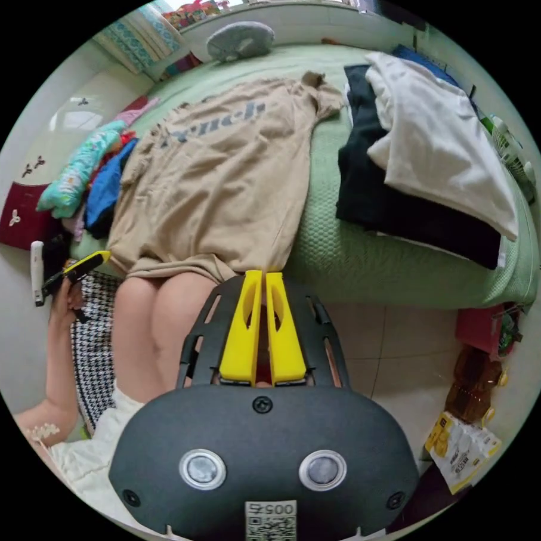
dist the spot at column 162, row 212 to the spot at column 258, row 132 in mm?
about 261 mm

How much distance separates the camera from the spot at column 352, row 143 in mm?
about 151 mm

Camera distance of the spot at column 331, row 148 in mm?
about 225 mm

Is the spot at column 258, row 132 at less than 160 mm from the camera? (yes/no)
no

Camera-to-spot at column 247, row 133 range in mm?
about 280 mm

